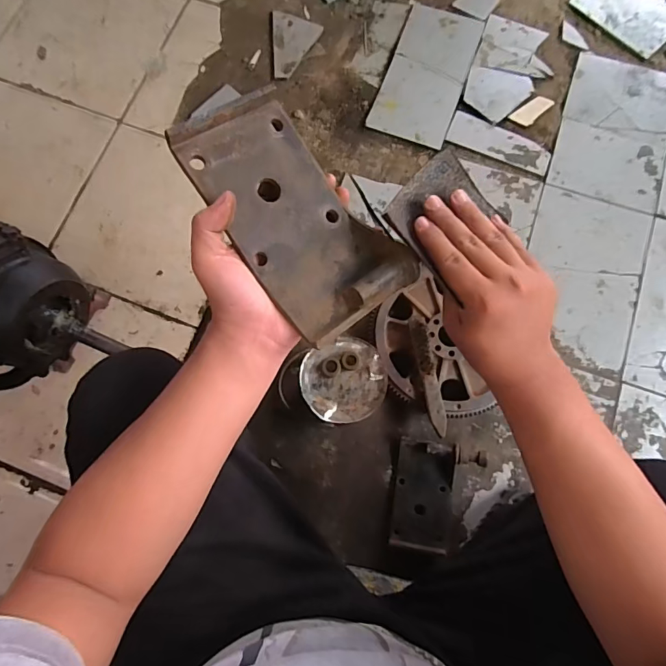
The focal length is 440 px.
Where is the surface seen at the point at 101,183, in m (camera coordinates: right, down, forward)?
(-0.526, -0.336, 0.974)

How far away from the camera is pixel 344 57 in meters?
1.037

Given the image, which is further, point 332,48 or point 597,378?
point 332,48

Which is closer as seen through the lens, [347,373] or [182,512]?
[182,512]

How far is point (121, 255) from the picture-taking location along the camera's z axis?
3.100 feet

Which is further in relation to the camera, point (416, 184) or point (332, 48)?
point (332, 48)

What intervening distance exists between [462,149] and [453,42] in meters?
0.270

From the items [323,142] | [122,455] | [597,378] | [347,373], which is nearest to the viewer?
[122,455]

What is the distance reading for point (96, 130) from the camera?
987mm

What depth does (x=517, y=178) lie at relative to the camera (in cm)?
99.2

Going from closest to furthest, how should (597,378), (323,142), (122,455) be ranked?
1. (122,455)
2. (597,378)
3. (323,142)

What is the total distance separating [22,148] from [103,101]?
0.212 m

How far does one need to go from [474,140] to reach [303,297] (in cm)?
84.0

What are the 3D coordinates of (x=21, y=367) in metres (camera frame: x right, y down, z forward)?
(-0.464, 0.052, 0.635)

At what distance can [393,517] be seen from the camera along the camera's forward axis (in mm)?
821

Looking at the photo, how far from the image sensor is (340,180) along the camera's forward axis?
0.981m

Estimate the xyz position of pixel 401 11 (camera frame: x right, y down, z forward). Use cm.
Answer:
(16.4, -77.1, 105.5)

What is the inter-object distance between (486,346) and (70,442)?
0.388 metres

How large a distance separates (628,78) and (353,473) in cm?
108.9

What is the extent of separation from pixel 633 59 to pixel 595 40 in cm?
9.5

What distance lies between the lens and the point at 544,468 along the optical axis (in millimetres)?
371

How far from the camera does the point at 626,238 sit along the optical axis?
0.954 m

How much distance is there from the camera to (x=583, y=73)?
3.383 feet
